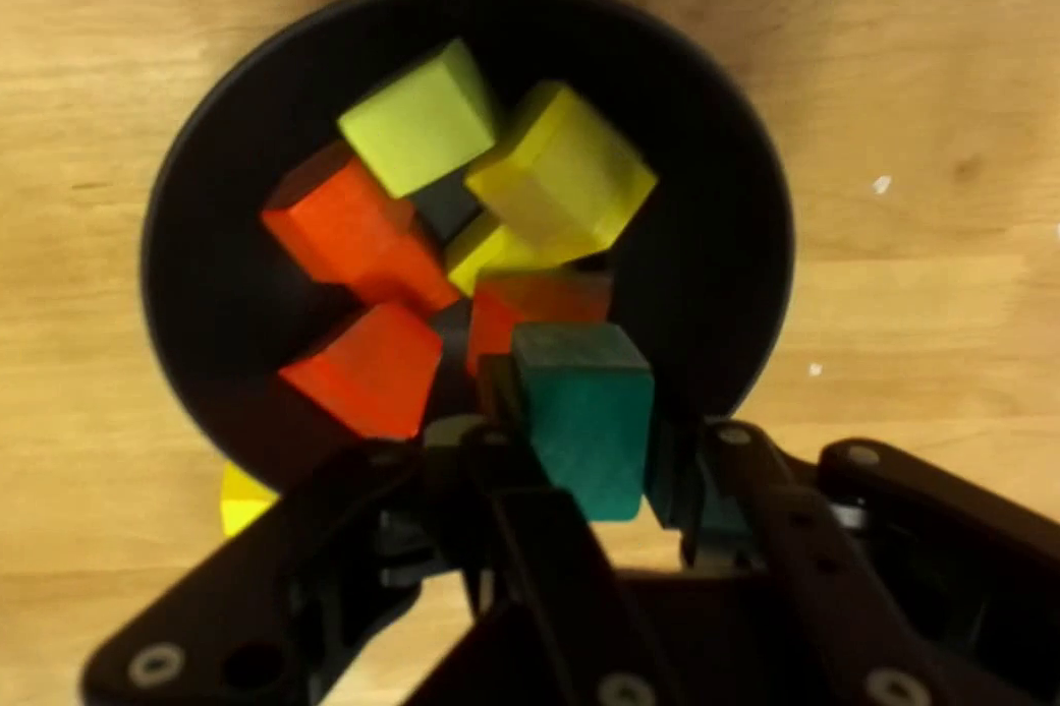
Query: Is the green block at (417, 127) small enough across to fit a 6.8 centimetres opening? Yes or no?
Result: yes
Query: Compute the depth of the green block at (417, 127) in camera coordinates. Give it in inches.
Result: 8 inches
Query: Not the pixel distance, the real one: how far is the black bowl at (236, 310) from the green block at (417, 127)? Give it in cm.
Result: 8 centimetres
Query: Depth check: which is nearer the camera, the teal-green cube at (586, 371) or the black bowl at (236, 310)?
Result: the teal-green cube
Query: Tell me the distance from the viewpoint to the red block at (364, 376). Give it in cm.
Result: 24 centimetres
